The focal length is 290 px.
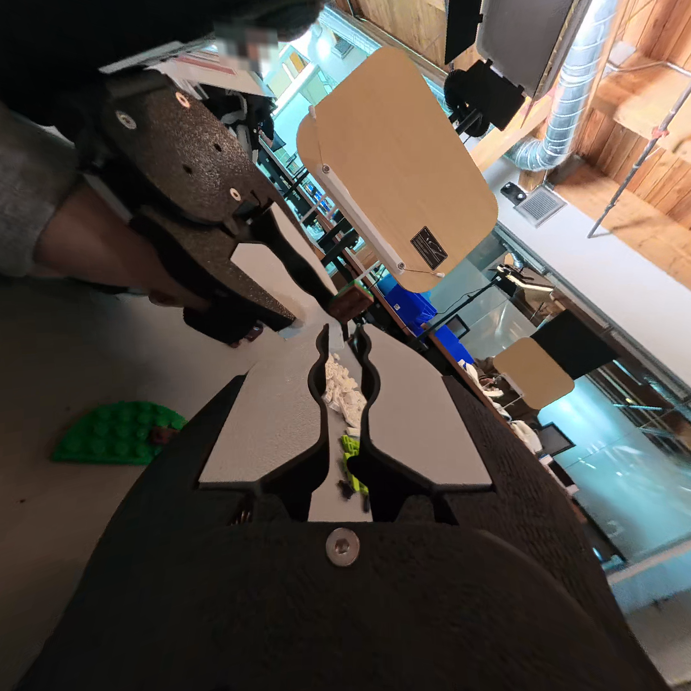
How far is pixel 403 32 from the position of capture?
4293 mm

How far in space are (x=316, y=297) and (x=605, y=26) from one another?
274.4 centimetres

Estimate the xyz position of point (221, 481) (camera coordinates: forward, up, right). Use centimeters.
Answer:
(6.4, -3.0, -2.7)

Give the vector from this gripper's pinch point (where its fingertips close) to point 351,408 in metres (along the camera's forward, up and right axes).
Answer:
(0.196, -0.082, 0.008)

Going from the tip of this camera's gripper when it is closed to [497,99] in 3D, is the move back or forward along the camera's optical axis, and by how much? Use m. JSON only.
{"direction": "forward", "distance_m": 0.524}

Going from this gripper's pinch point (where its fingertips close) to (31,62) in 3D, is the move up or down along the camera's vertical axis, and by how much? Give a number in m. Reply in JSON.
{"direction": "up", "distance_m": 0.076}

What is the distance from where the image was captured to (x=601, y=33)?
167.0 centimetres

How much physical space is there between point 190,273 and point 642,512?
14.600 ft

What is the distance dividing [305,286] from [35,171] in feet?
0.371

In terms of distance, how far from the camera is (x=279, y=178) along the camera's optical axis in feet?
8.797

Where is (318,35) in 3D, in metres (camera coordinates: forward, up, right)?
(4.960, 5.311, -0.459)

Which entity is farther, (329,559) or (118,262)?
(118,262)

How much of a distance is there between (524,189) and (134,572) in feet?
15.510

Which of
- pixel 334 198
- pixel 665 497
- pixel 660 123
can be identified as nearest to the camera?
pixel 334 198

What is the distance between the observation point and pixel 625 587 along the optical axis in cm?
340.4

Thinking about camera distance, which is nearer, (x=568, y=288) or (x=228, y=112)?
(x=228, y=112)

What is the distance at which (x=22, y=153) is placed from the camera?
0.098m

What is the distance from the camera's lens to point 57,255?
4.47 inches

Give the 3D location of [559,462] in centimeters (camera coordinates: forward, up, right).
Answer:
(315.8, -127.2, 233.5)

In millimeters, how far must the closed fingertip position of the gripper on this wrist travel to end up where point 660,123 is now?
3452

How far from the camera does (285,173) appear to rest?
2597 millimetres

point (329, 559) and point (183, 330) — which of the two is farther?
point (183, 330)

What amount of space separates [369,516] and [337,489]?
4.1 cm

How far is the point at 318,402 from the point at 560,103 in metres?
3.174

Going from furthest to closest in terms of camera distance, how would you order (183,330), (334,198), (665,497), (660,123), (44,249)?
(665,497)
(660,123)
(334,198)
(183,330)
(44,249)

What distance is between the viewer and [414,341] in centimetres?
171.0

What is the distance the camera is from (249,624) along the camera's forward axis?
4.2cm
